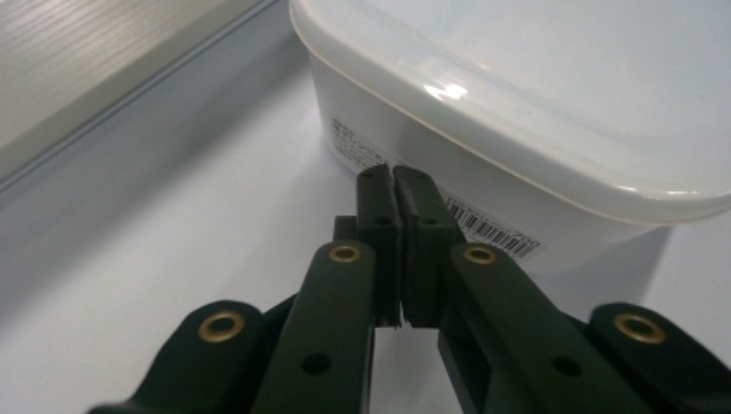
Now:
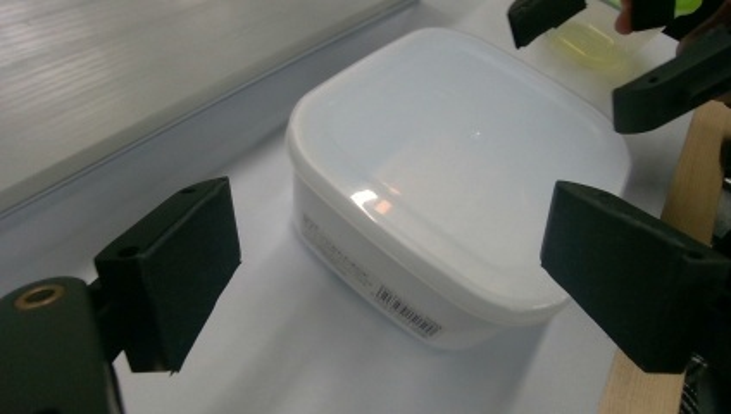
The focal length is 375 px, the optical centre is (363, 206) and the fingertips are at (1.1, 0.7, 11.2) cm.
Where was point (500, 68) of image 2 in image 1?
out of view
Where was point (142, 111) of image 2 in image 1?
[149, 39]
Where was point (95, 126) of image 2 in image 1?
[99, 63]
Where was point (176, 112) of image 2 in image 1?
[189, 38]
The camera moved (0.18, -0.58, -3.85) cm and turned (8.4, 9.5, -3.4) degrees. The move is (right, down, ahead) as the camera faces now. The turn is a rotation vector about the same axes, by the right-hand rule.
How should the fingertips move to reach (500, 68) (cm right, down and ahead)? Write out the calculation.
In image 1: out of view, so can't triangulate
Depth ≈ 17.4 cm
Right of the camera = (x − centre x) × depth ÷ focal length = (500 − 363) × 17.4 ÷ 375 = 6.4 cm
Down from the camera = (y − centre y) × depth ÷ focal length = (68 − 206) × 17.4 ÷ 375 = -6.4 cm
From the fingertips = (right, down, depth) − fingertips = (6.4, -6.4, 17.4) − (1.1, 0.7, 11.2) = (5.3, -7.1, 6.2) cm
Between the fingers? no
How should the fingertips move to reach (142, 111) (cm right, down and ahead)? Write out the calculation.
In image 1: (149, 39)
Lens distortion: small
Corrected for the turn = (149, 39) rotated by (-8.4, -9.5, 3.4) degrees = (83, 72)
Parallax in x = 83 − 142 = -59 px
Pixels from centre = 83 − 363 = -280 px
Depth = (focal length × move right − pixels from centre × move ahead) ÷ parallax = (375 × 0.18 − (-280) × (-3.85)) ÷ (-59) = (67.5 − 1078) ÷ (-59) = -1010.5 ÷ (-59) = 17.1 cm
Right of the camera = (x − centre x) × depth ÷ focal length = (142 − 363) × 17.1 ÷ 375 = -10.1 cm
Down from the camera = (y − centre y) × depth ÷ focal length = (111 − 206) × 17.1 ÷ 375 = -4.3 cm
From the fingertips = (right, down, depth) − fingertips = (-10.1, -4.3, 17.1) − (1.1, 0.7, 11.2) = (-11.2, -5.0, 5.9) cm
Between the fingers? no
